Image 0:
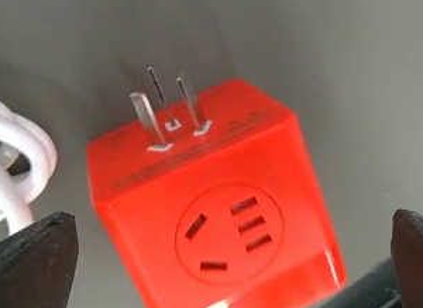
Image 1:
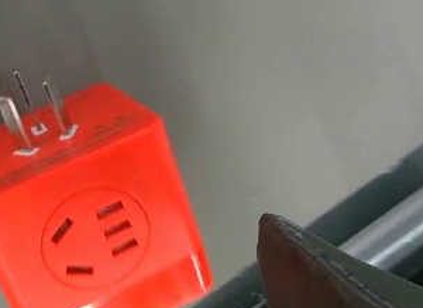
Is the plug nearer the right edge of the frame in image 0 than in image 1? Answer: Yes.
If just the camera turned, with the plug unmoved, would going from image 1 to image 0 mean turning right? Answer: No.
